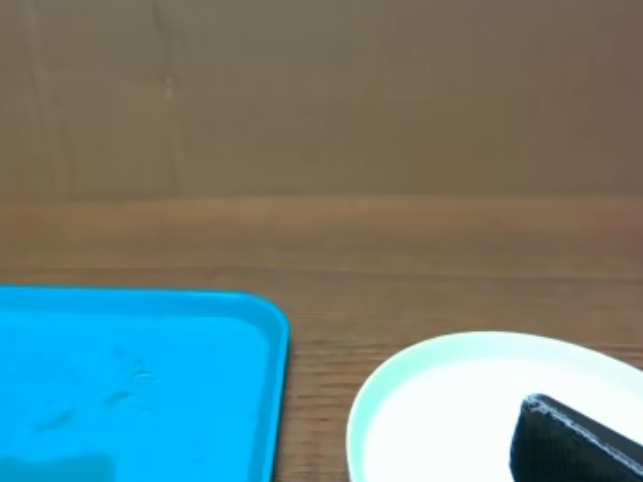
Tell which is farther away: the spot at pixel 567,71 or the spot at pixel 167,302. the spot at pixel 567,71
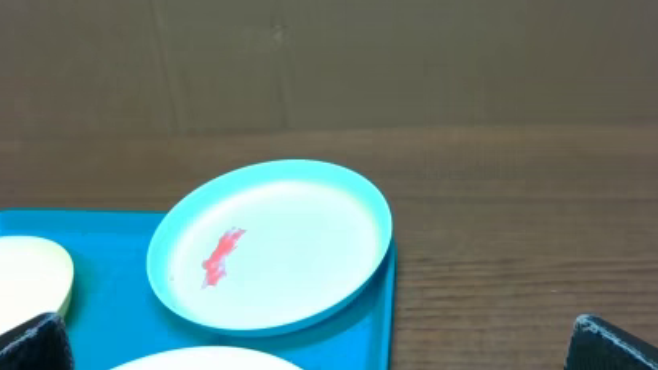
Tell which is farther away: the spot at pixel 443,362 or the spot at pixel 264,299. the spot at pixel 264,299
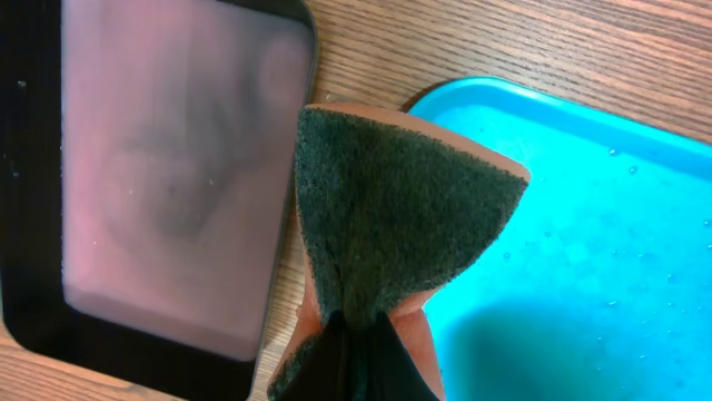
Tell which is farther away: the spot at pixel 367,217 or the spot at pixel 176,207. the spot at pixel 176,207
